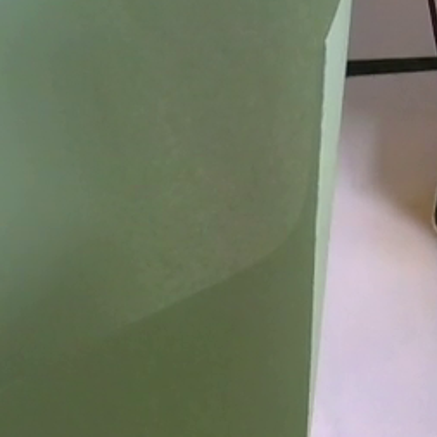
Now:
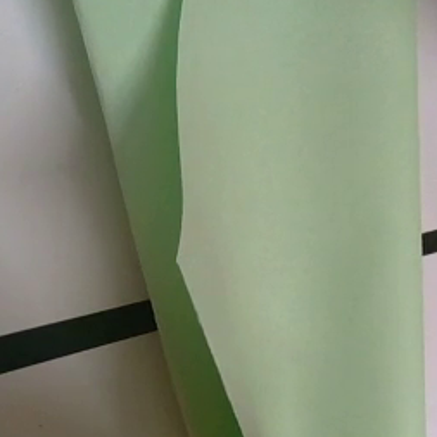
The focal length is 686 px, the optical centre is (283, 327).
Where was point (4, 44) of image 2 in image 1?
out of view
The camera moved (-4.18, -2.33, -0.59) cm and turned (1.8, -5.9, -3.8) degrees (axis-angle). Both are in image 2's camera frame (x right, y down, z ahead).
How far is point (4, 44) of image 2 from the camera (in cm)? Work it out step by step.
Same point in image 1: out of view, so can't triangulate
Estimated depth ≈ 7.4 cm
